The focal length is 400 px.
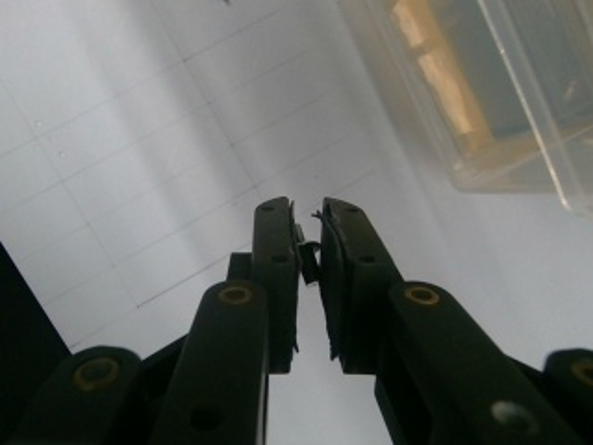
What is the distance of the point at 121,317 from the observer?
24.7cm

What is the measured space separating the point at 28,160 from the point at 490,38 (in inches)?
10.82

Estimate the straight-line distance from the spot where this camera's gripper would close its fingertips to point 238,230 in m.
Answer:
0.15

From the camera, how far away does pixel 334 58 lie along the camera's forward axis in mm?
265

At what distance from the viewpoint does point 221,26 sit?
0.25 metres

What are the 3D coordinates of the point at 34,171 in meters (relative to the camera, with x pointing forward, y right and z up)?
(0.235, -0.160, 0.031)

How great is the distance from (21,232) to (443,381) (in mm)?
260

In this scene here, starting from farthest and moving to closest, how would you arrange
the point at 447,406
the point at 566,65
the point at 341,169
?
the point at 341,169
the point at 566,65
the point at 447,406

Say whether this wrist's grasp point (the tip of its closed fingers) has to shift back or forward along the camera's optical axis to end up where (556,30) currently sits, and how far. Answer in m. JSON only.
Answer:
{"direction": "forward", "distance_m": 0.061}

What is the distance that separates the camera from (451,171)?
282mm

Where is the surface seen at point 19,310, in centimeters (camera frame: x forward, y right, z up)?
(29.4, -21.2, -6.7)

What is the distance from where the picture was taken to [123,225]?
24.6 centimetres

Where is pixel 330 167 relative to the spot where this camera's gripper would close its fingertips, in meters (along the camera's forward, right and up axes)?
(0.155, 0.020, 0.043)

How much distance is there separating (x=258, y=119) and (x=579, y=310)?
0.879 ft

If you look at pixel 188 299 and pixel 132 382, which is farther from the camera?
pixel 188 299

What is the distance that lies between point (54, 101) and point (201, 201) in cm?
10.7

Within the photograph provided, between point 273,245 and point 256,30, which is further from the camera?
point 256,30

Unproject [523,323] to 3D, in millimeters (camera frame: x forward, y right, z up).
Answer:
(296, 162, -72)

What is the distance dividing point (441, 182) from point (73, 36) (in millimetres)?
255

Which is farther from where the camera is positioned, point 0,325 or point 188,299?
point 0,325

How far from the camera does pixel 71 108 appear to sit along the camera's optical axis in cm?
23.7

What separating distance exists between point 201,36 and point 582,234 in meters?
0.30

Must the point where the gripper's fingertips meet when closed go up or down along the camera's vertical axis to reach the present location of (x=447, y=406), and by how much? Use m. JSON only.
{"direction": "down", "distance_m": 0.017}

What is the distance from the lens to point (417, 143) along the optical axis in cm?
27.8

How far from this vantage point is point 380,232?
0.904 feet

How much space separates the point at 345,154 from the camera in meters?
0.27

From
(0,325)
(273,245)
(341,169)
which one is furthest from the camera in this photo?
(0,325)
